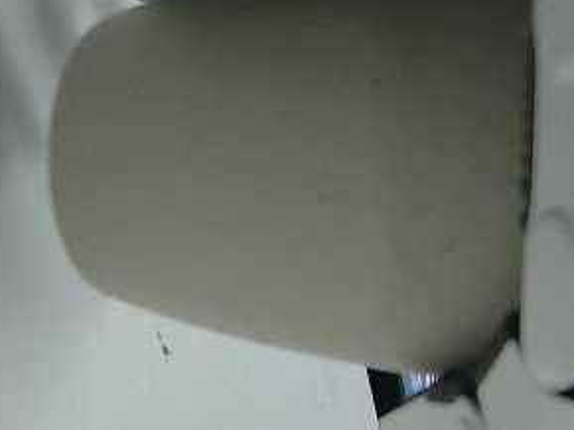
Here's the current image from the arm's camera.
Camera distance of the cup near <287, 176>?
11.6cm
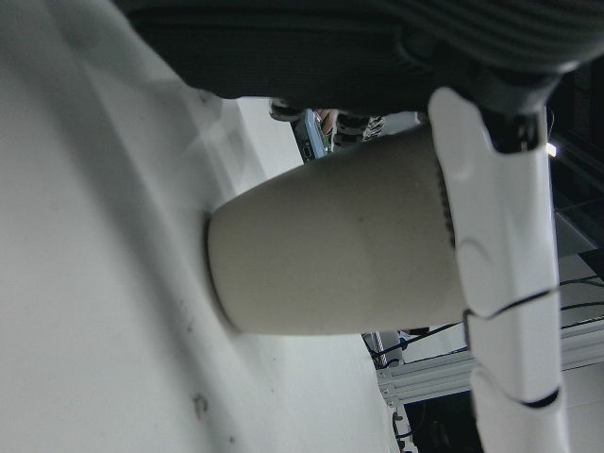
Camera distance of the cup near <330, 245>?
13.4cm
